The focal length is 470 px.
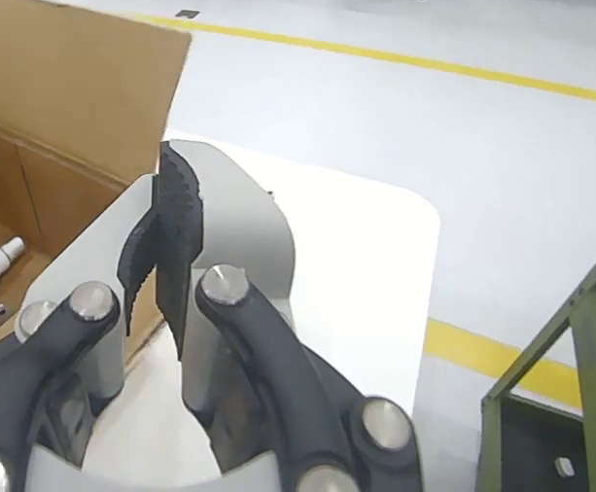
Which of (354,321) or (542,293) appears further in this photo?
(542,293)

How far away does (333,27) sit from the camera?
2.424 metres

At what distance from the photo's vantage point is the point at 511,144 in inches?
73.82

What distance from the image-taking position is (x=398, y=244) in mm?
557

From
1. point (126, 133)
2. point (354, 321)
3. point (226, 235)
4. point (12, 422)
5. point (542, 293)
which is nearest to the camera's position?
point (12, 422)

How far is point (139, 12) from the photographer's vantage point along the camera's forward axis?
2.385m

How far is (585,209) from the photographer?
1680mm

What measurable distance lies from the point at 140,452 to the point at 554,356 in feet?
3.771

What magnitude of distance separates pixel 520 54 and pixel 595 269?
1972mm

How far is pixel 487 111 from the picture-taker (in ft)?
6.599

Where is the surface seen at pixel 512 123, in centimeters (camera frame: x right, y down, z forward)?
(79.9, -46.8, 197.2)

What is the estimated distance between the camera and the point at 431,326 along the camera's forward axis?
4.142 feet

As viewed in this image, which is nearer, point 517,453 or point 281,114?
point 517,453

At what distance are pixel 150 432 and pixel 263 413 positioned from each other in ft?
1.146

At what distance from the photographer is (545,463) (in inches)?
37.38

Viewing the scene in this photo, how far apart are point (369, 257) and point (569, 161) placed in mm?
1583

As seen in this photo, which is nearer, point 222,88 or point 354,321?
point 354,321

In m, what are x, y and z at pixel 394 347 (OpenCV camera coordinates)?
(0.080, 0.091, 0.470)

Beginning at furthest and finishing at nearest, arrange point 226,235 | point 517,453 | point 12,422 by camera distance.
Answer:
point 517,453
point 226,235
point 12,422

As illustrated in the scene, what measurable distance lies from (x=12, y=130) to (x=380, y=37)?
232.2 cm

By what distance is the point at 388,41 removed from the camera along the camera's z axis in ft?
7.734

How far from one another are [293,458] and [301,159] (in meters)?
1.624

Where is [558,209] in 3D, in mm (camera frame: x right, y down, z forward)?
(785, -116, 1662)
